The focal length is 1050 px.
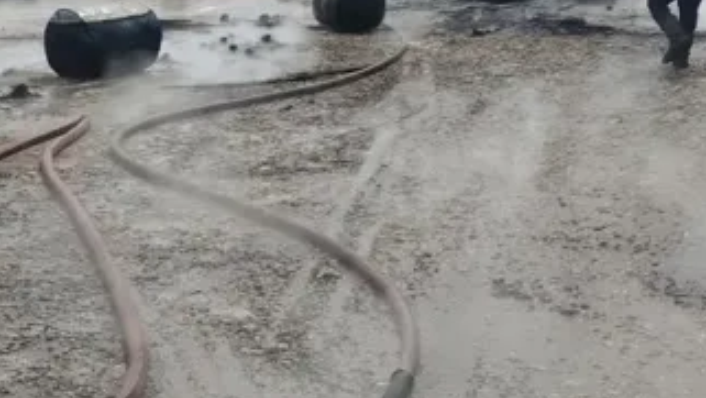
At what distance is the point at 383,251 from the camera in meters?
4.63

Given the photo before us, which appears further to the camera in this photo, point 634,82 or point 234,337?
point 634,82

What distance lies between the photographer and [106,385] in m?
3.25

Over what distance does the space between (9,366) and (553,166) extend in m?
3.64

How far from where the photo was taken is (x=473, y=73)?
9.02m

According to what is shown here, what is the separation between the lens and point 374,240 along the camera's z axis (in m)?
4.76

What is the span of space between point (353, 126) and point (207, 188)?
70.2 inches

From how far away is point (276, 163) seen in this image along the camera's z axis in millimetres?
6023

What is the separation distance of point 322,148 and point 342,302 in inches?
96.9

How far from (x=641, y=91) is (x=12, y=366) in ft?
19.9

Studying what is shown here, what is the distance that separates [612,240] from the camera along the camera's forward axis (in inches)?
191

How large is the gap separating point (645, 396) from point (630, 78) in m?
5.79

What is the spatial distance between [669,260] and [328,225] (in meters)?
1.47

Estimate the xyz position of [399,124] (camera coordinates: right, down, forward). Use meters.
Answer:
(0.29, -0.50, 7.13)

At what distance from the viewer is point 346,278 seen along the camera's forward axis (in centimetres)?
430

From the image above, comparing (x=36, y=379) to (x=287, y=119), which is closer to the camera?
(x=36, y=379)

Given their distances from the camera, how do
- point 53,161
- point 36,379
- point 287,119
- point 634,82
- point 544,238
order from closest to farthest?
point 36,379, point 544,238, point 53,161, point 287,119, point 634,82

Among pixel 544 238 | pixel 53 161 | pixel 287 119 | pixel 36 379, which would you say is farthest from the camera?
pixel 287 119

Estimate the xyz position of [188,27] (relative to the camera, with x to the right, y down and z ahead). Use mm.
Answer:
(-1874, -1946, 11684)

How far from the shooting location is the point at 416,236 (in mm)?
4846

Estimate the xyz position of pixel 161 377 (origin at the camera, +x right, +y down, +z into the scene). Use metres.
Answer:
(-0.63, 0.58, 3.38)

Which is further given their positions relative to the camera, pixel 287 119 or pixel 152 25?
pixel 152 25

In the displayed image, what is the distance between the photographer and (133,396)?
310 centimetres
